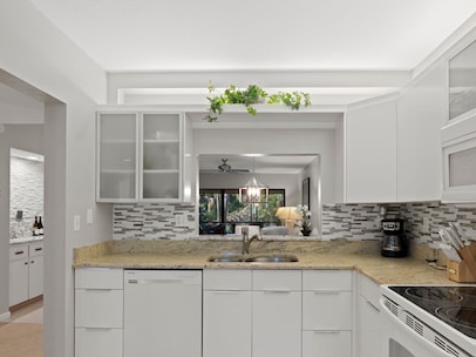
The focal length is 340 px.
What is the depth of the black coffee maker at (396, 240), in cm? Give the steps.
Opposite edges: (394, 217), (394, 257)
Real span: about 33.3 cm
Span in the image = 257 - 217 = 40 px
Distance = focal length * real span / span in the image = 340 * 33.3 / 40 = 283.0 cm
